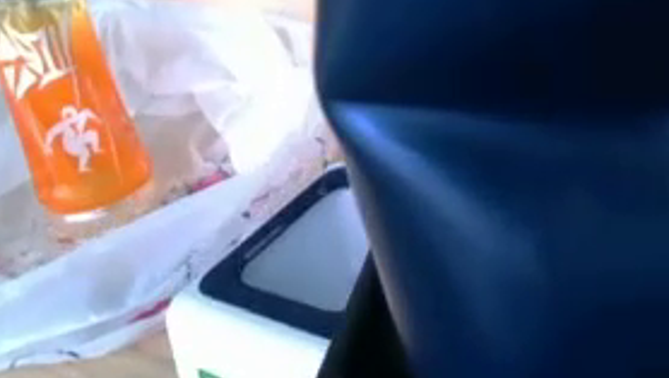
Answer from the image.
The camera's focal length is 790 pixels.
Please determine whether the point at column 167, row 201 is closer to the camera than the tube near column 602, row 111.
no
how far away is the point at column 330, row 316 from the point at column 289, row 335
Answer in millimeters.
I get 15 mm.
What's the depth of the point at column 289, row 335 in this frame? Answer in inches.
About 11.1 in from the camera.
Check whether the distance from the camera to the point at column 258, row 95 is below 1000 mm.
yes
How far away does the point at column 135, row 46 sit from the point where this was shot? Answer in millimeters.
594 mm, roughly.
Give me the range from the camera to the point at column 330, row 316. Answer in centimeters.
Maybe 28.4 cm.
